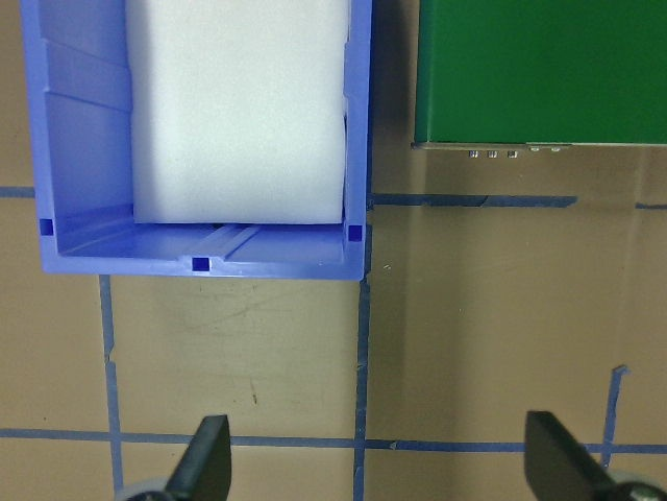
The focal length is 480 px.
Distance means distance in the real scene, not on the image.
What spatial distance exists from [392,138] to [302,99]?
0.086 meters

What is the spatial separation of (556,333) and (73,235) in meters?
0.406

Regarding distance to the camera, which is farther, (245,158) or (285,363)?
(285,363)

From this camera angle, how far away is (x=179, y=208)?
1.301 feet

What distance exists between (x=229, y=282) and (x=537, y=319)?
0.285 m

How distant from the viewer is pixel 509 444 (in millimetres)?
468

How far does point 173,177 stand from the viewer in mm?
392

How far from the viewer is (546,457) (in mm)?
126

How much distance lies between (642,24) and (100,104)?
380mm

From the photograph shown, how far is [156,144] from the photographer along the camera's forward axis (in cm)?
38.8

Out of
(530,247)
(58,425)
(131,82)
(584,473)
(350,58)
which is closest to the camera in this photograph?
(584,473)

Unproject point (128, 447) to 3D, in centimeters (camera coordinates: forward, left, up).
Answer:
(48.2, 20.9, -19.6)

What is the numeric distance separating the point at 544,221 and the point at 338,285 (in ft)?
0.629

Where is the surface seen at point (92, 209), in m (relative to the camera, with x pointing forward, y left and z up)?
(0.336, 0.171, 0.029)

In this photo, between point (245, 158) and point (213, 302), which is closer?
point (245, 158)

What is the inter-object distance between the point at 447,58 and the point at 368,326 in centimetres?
23.8

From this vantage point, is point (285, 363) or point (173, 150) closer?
point (173, 150)

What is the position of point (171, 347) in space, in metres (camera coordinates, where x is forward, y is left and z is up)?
(0.460, 0.158, -0.091)

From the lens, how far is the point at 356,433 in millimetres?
471

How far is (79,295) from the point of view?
1.485 feet

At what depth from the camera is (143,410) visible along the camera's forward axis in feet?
1.555

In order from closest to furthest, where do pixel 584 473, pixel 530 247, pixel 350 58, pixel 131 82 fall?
1. pixel 584 473
2. pixel 350 58
3. pixel 131 82
4. pixel 530 247

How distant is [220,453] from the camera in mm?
131
